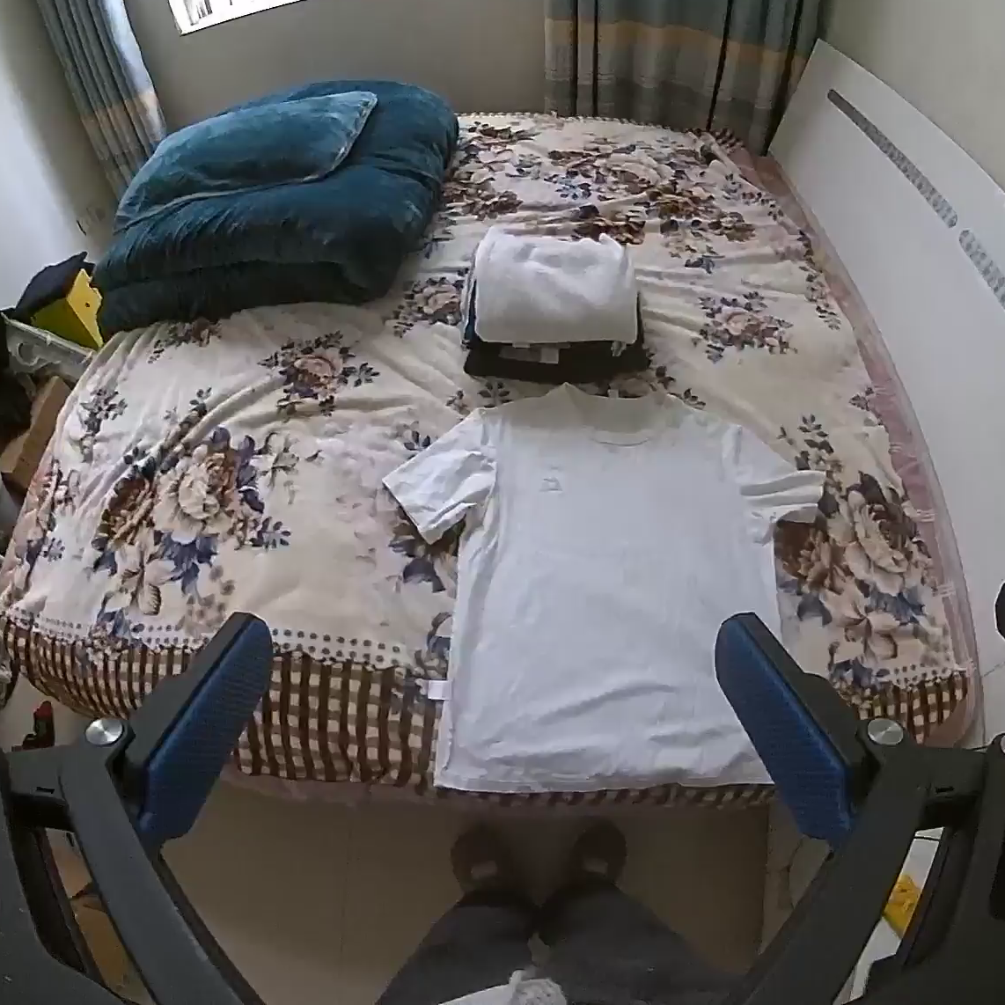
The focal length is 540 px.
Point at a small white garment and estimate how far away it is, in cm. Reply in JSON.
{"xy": [539, 291], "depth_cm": 81.7}
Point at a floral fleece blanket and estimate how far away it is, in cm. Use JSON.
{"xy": [211, 474], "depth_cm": 82.4}
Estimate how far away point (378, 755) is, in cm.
58.8
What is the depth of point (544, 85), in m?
1.608
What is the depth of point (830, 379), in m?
0.906
